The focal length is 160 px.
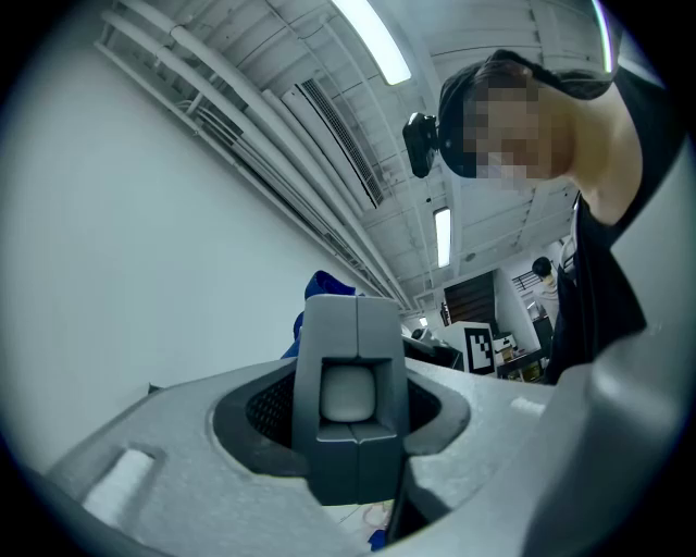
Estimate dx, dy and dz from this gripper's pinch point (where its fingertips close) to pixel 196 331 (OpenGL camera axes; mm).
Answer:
(-658, -193, -459)

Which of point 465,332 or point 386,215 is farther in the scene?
point 386,215

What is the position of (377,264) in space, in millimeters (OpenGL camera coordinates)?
(541, 172, -2448)

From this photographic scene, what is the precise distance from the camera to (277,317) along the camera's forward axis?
102.9 centimetres

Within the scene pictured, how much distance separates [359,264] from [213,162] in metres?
2.065

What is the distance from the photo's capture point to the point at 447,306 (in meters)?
3.647

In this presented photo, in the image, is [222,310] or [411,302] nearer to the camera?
[222,310]

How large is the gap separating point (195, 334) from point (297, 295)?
780 millimetres

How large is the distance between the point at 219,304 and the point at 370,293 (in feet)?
8.135

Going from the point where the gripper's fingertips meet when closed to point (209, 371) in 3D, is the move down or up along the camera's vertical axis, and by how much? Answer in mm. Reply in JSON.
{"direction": "down", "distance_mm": 369}

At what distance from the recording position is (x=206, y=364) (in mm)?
547

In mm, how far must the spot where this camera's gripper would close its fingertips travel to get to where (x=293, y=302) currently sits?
1166

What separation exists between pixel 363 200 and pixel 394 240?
1.015 meters

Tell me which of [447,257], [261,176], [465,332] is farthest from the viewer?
[447,257]

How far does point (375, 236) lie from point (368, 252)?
0.286 m

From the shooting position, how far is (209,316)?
0.651 m

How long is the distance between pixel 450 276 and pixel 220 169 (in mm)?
4193

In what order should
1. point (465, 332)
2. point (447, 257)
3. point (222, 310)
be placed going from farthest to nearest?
point (447, 257) → point (222, 310) → point (465, 332)

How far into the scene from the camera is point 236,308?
0.797 metres

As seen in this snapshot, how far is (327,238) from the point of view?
194.8 centimetres

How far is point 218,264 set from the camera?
777 millimetres

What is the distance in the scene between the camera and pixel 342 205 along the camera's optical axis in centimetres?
142.7

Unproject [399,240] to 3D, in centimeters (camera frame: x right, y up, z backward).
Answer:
(87.0, 53.5, -238.1)

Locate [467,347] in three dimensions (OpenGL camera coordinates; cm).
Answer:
(11.9, -6.8, -12.7)

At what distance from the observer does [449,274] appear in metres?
3.217

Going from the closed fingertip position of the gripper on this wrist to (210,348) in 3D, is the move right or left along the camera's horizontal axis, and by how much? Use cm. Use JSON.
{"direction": "left", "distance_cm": 61.0}

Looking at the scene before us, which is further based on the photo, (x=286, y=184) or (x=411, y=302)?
(x=411, y=302)
